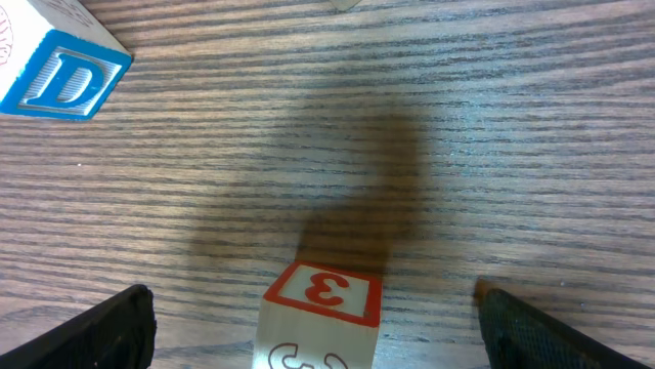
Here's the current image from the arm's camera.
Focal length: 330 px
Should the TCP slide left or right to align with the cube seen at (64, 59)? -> Left, as far as I can tell.
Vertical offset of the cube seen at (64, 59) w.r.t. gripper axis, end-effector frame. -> Just 0.064 m up.
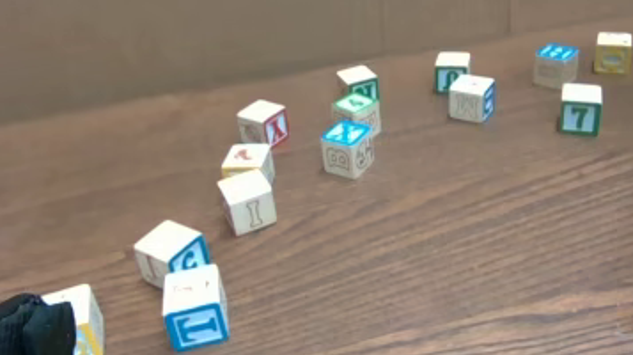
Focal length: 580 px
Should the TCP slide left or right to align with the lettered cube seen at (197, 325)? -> Left, as far as I can tell.
